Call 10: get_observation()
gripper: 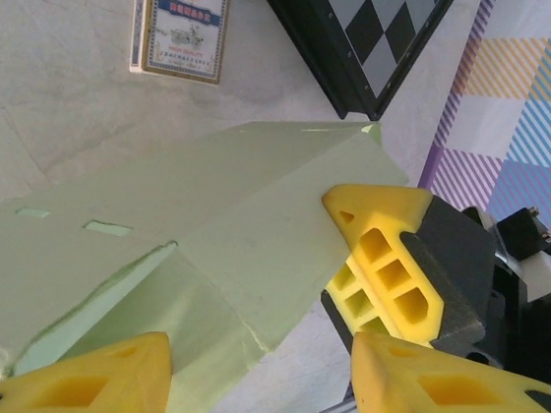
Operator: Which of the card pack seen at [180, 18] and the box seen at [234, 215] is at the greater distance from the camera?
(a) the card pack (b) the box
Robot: (a)
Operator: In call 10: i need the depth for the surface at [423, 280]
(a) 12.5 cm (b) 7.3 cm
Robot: (a)
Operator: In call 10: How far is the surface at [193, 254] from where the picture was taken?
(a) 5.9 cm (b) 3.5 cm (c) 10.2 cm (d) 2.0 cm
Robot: (c)
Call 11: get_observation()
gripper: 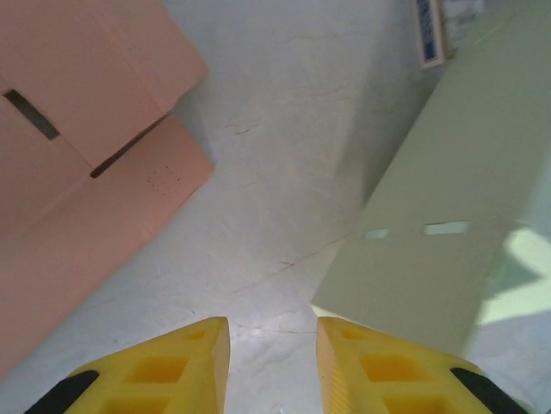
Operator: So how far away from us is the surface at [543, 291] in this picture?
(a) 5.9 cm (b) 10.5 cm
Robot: (b)
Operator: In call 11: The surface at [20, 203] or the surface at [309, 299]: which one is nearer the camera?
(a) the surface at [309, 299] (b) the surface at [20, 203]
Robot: (b)
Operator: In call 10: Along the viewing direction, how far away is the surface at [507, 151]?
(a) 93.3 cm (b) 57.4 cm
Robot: (b)
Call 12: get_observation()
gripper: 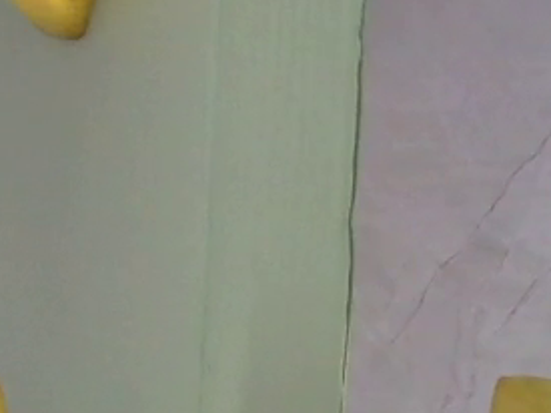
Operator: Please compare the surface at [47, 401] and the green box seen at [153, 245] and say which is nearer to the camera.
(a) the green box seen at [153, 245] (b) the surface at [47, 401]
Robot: (a)
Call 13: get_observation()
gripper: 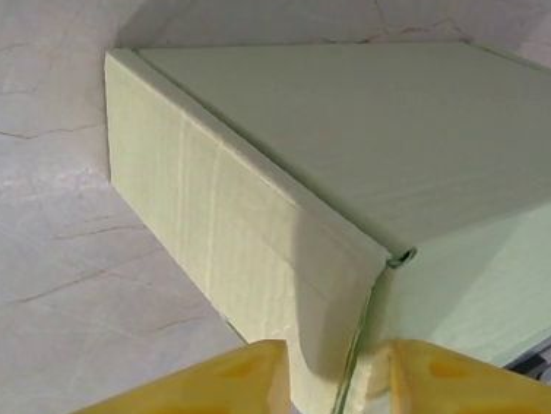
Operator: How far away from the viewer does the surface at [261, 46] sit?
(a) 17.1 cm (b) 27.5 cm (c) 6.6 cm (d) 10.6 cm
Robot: (a)
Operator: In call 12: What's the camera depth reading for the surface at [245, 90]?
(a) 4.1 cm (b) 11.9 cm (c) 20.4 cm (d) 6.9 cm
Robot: (b)
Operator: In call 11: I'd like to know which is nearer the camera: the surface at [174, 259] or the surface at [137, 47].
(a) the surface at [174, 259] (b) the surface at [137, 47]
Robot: (b)
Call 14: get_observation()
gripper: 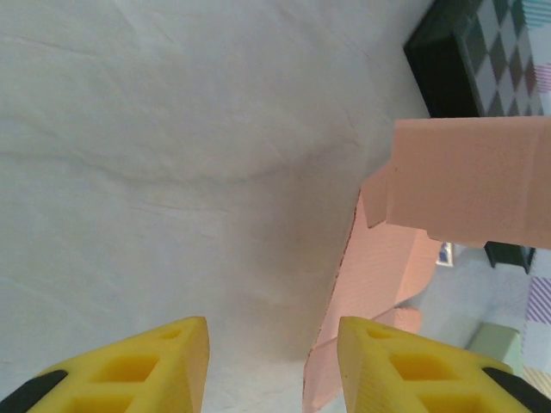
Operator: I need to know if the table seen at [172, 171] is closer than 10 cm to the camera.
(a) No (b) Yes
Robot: (a)
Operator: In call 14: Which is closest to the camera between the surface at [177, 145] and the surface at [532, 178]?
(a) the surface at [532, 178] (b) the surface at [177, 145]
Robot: (a)
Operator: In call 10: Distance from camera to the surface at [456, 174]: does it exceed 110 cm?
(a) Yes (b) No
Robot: (b)
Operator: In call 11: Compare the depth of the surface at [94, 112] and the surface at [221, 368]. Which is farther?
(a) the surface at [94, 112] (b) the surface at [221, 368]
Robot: (a)
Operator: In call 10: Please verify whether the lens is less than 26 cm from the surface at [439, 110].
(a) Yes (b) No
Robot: (b)
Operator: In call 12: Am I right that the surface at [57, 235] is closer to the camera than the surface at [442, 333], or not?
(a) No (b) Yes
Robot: (b)
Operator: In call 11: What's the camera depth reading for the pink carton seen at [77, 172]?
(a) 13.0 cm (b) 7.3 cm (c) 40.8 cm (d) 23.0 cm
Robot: (a)
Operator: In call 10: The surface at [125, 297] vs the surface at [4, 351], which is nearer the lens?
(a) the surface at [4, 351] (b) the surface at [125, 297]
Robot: (a)
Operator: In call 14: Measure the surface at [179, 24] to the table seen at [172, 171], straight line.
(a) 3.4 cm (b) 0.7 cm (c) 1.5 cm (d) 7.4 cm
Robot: (d)
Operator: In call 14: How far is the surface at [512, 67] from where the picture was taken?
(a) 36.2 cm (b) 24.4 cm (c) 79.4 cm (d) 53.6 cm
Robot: (a)
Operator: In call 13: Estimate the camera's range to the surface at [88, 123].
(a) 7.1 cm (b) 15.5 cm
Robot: (b)
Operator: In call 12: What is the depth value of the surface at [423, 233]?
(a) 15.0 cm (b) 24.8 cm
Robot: (b)
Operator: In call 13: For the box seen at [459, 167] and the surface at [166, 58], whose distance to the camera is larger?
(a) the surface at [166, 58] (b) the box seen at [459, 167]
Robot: (a)
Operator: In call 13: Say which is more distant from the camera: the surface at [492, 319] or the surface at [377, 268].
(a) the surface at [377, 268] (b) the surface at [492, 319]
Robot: (b)
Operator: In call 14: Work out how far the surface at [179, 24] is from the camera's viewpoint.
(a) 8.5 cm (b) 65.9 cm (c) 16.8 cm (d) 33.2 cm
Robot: (c)
